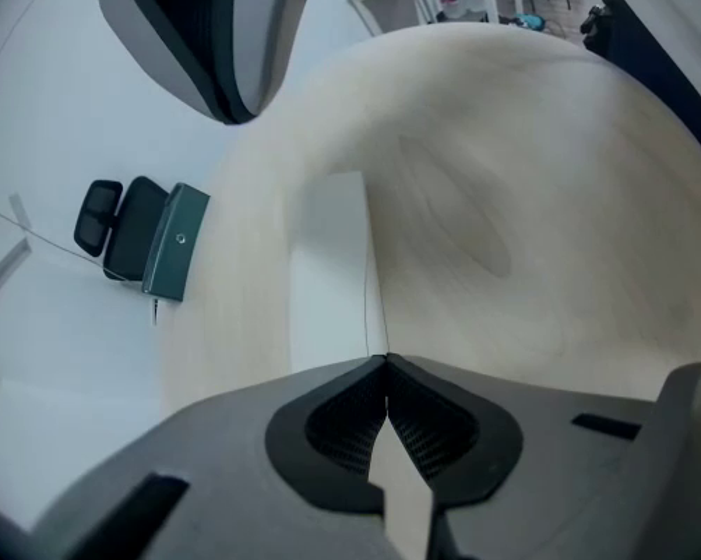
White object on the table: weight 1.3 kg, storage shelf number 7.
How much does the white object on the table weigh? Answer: The white object weighs 1.3 kg.
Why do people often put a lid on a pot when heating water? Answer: A lid keeps the heat in, so the water boils faster.
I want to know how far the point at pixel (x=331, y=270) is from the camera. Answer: 14.4 centimeters.
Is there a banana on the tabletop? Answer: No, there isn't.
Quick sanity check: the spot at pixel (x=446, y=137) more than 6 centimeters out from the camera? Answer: Yes.
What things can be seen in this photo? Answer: There is a grey and black gripper, a pale tabletop, a long white object, a dark green box-like object and a black chair.
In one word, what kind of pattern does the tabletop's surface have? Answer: Woodgrain
